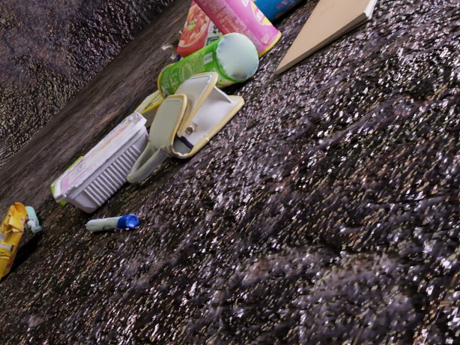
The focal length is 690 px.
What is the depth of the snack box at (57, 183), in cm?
128.2
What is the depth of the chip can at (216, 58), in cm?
105.1
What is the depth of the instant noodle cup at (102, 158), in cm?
104.0
